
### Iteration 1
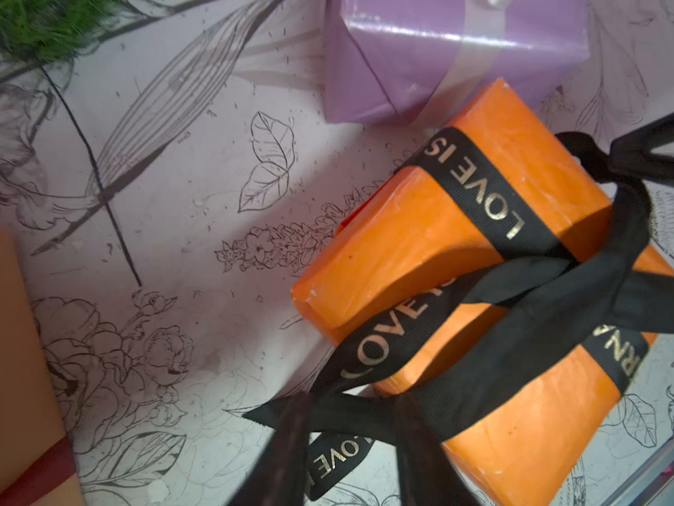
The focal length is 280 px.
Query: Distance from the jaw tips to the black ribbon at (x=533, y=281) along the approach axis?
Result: Approx. 31 millimeters.
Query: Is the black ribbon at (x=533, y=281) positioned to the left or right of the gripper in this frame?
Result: Right.

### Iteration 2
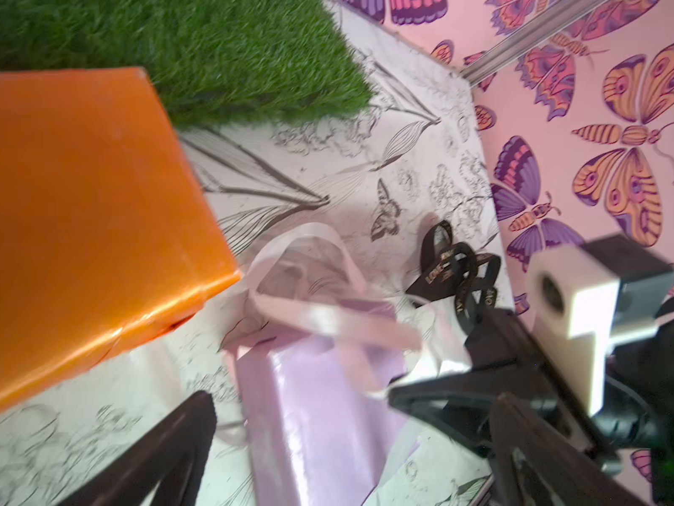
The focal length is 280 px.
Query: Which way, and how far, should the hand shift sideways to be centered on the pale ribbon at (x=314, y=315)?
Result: Left by 30 millimeters.
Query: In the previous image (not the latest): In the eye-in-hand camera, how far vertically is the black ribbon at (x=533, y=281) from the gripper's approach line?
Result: Up by 27 millimeters.
